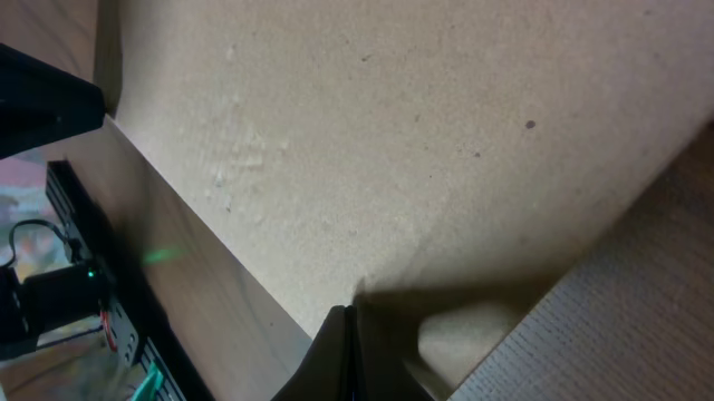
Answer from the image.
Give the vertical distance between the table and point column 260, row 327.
0.0 cm

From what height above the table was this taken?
17.2 cm

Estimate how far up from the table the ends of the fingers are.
10.2 cm

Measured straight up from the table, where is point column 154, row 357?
1.7 cm

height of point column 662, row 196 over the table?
0.0 cm

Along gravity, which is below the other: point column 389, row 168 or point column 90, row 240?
point column 90, row 240

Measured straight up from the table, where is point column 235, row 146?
9.7 cm

